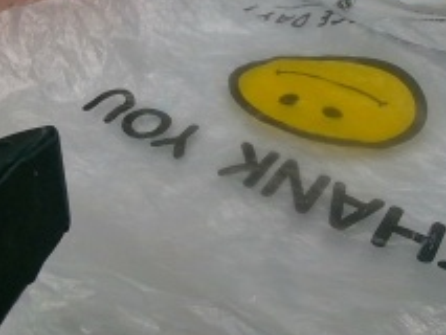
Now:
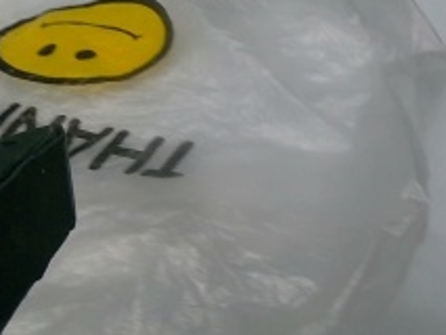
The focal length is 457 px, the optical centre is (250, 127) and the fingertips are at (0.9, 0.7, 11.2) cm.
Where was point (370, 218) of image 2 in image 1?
out of view
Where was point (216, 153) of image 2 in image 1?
out of view
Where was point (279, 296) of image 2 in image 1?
out of view
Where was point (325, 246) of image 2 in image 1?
out of view
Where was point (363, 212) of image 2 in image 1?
out of view
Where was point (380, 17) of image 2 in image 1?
out of view
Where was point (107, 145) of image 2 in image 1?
[382, 220]
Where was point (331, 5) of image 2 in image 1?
out of view
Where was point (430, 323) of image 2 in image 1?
out of view
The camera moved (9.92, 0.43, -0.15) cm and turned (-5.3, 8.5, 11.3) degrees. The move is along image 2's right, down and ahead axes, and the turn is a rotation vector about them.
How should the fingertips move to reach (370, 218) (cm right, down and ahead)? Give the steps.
In image 1: out of view, so can't triangulate
Depth by eye ≈ 17.4 cm
Right of the camera = (x − centre x) × depth / focal length = (370 − 250) × 17.4 / 457 = 4.6 cm
Down from the camera = (y − centre y) × depth / focal length = (218 − 127) × 17.4 / 457 = 3.5 cm
Offset = (right, down, depth) − fingertips = (4.6, 3.5, 17.4) − (0.9, 0.7, 11.2) = (3.7, 2.8, 6.2) cm
Between the fingers? no
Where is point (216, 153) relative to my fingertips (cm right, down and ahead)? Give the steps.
In image 1: out of view, so can't triangulate
Depth by eye ≈ 20.4 cm
Right of the camera = (x − centre x) × depth / focal length = (216 − 250) × 20.4 / 457 = -1.5 cm
Down from the camera = (y − centre y) × depth / focal length = (153 − 127) × 20.4 / 457 = 1.2 cm
Offset = (right, down, depth) − fingertips = (-1.5, 1.2, 20.4) − (0.9, 0.7, 11.2) = (-2.4, 0.5, 9.2) cm
Between the fingers? no
